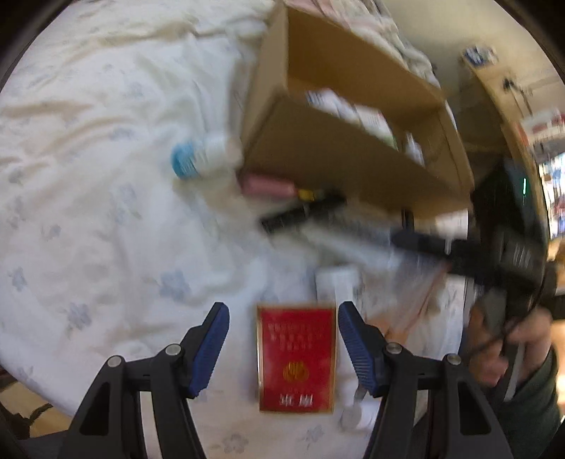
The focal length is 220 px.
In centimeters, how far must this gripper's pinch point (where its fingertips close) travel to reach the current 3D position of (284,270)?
5.3

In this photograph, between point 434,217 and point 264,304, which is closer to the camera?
point 264,304

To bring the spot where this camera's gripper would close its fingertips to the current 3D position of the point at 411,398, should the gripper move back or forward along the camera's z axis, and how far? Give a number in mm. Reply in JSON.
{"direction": "back", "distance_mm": 84}

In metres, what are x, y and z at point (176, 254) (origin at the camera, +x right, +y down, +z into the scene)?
(-0.079, 0.005, 0.147)

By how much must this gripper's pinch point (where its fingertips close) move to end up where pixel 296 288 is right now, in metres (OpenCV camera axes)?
(0.011, 0.001, 0.052)

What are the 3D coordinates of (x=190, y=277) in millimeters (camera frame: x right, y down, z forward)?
(-68, 22, 149)

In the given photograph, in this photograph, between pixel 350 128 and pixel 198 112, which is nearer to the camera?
pixel 350 128

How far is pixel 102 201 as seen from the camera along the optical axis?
0.412 ft

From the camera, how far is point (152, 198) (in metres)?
0.14

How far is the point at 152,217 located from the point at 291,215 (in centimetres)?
11.5

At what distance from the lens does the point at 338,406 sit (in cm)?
18.1

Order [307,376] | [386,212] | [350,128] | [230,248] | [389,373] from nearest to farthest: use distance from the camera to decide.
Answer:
[389,373] < [350,128] < [307,376] < [230,248] < [386,212]

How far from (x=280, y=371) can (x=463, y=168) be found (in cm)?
33.8

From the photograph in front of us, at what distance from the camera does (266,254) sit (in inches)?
6.93

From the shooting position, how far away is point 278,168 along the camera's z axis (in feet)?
0.54

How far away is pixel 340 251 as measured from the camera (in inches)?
8.13

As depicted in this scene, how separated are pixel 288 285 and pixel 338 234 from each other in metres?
0.07

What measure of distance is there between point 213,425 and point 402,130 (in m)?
0.49

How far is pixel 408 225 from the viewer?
243 millimetres

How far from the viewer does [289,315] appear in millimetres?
148

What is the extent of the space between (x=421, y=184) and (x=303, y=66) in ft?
0.69

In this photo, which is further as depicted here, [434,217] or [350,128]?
[434,217]

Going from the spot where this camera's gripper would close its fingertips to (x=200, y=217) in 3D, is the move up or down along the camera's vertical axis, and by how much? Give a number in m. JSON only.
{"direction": "up", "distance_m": 0.057}

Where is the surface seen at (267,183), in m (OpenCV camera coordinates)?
(-0.013, -0.052, 0.172)

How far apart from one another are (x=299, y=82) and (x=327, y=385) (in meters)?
0.34

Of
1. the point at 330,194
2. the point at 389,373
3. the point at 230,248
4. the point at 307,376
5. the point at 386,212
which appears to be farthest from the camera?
the point at 386,212

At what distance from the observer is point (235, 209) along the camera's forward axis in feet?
0.56
